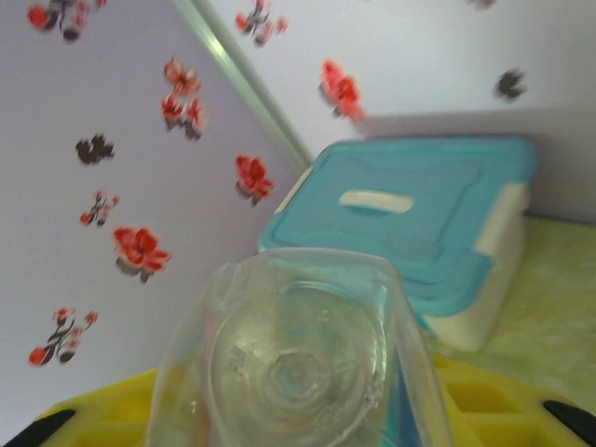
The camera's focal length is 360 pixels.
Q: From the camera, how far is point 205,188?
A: 73.1 cm
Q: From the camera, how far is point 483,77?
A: 44.0 cm
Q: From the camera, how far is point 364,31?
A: 49.1 cm
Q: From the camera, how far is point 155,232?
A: 68.3 cm
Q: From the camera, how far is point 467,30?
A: 40.8 cm
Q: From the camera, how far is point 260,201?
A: 81.9 cm
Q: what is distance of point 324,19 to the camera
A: 51.6 cm
